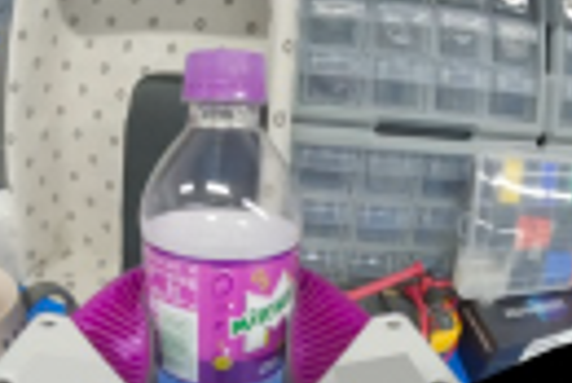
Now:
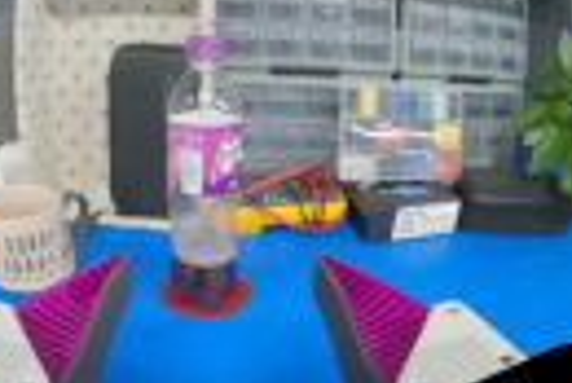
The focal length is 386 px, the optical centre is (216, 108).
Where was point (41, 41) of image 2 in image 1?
[52, 62]
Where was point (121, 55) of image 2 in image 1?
[143, 89]
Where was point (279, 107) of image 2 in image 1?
[384, 182]
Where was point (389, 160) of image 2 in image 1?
[524, 265]
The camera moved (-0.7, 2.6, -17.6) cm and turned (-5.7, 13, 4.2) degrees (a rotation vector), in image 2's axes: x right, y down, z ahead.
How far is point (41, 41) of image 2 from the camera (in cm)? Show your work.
In image 1: (52, 62)
Lens distortion: too large to triangulate
Depth ≈ 48.7 cm
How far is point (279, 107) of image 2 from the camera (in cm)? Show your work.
In image 1: (384, 182)
Lens distortion: too large to triangulate
Depth ≈ 53.7 cm
